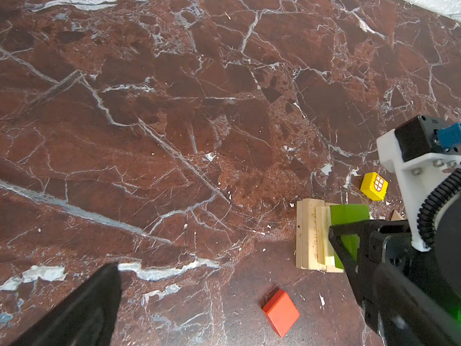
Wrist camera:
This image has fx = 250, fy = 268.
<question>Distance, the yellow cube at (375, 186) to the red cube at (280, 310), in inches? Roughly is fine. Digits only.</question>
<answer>8</answer>
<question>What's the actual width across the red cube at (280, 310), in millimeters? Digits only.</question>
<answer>36</answer>
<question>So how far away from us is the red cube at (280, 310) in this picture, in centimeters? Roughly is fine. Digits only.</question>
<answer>28</answer>
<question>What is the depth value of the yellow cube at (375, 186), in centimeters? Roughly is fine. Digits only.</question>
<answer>37</answer>
